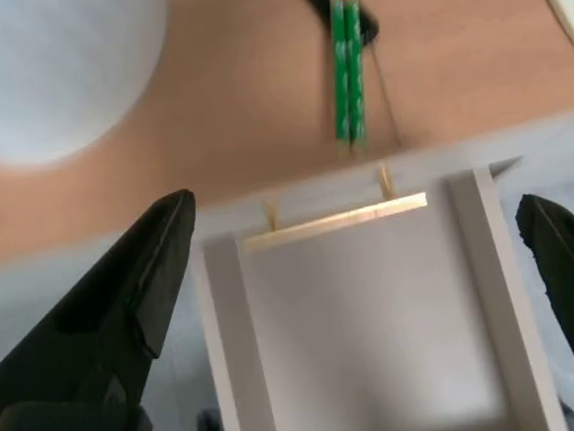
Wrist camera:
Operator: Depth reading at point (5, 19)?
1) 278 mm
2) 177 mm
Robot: 2
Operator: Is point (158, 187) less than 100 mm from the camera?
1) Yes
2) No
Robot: 2
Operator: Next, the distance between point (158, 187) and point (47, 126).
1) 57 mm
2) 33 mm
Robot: 1
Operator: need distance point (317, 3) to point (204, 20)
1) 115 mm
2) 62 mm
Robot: 2
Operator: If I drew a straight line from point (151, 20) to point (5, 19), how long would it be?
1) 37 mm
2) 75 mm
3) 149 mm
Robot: 2
